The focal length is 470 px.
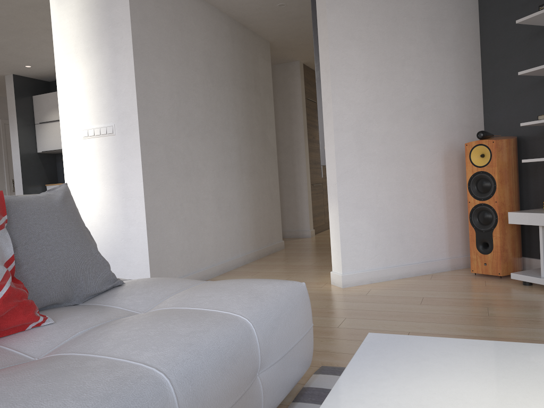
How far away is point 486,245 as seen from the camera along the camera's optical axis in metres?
3.52

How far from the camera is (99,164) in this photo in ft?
11.6

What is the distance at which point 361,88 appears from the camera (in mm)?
3506

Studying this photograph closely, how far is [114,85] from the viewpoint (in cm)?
343

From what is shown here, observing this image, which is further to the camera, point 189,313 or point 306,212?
point 306,212

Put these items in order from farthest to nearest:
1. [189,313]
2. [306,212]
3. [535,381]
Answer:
[306,212] → [189,313] → [535,381]

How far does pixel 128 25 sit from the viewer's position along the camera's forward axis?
3344mm

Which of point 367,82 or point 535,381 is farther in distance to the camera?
point 367,82

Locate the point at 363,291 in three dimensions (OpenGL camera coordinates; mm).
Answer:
(642, -616, -3319)

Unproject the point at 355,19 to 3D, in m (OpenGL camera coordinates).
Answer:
(0.61, 1.36, -3.48)

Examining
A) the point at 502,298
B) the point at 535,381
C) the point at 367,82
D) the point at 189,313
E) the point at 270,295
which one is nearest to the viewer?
the point at 535,381

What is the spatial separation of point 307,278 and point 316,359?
1.78m

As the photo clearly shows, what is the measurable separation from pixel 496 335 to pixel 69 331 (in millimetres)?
1918

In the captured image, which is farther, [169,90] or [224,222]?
[224,222]

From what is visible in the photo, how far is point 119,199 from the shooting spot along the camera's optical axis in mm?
3475

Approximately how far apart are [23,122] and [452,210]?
223 inches

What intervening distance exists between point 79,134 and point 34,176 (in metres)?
3.52

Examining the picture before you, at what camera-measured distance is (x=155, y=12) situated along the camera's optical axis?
360 cm

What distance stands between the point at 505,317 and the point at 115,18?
3.19m

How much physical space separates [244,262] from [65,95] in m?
2.24

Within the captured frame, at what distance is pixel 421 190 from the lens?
12.2 ft

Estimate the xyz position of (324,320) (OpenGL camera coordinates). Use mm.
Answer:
(302, -664, -2696)

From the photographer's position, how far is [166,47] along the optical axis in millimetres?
3709
